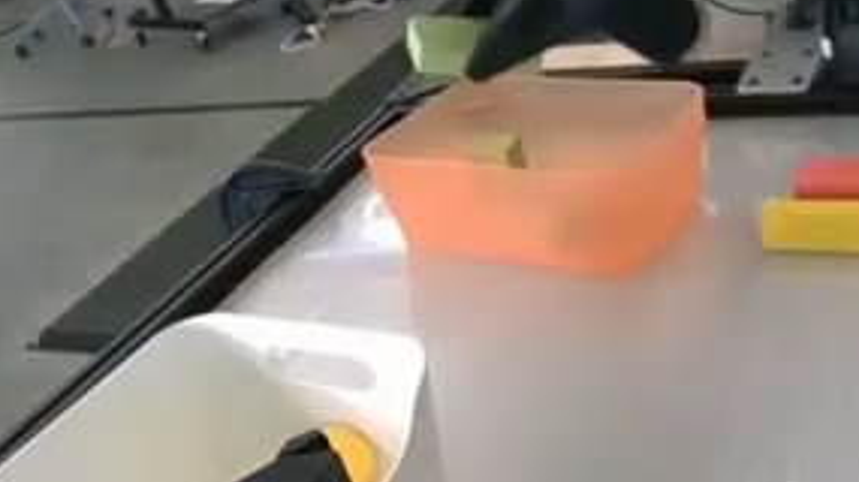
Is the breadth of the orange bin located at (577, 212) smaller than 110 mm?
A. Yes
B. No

B. No

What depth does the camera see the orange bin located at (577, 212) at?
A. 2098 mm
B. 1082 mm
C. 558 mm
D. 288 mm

C. 558 mm

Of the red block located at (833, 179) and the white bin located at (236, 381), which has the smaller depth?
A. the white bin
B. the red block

A. the white bin

